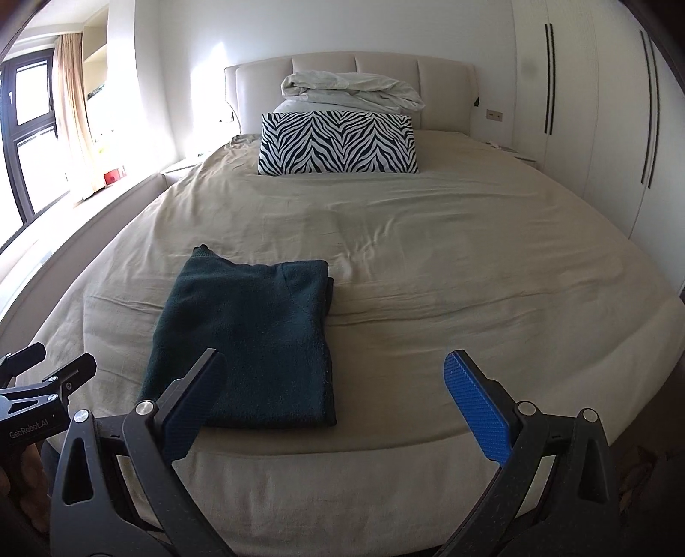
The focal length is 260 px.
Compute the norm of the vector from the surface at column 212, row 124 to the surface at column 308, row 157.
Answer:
Measured in 3D, the distance from the surface at column 212, row 124 to the surface at column 308, row 157 is 1926 millimeters.
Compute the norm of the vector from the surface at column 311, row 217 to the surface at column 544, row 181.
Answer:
Measured in 3D, the distance from the surface at column 311, row 217 to the surface at column 544, row 181 is 1103 millimeters.
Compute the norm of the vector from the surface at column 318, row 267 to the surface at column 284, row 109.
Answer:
Measured in 3D, the distance from the surface at column 318, row 267 to the surface at column 284, row 109 is 1150 millimeters.
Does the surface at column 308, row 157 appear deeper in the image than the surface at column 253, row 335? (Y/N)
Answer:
Y.
